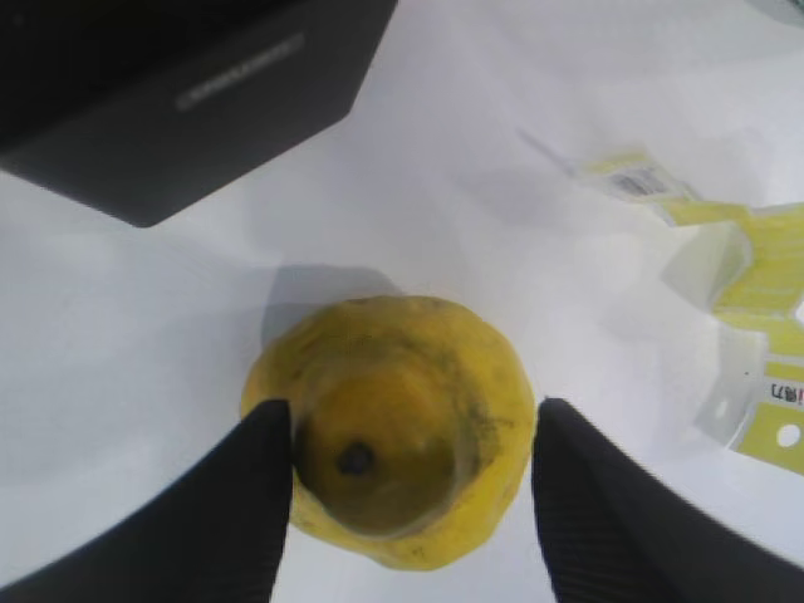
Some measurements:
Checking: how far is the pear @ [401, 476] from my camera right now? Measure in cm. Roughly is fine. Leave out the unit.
10
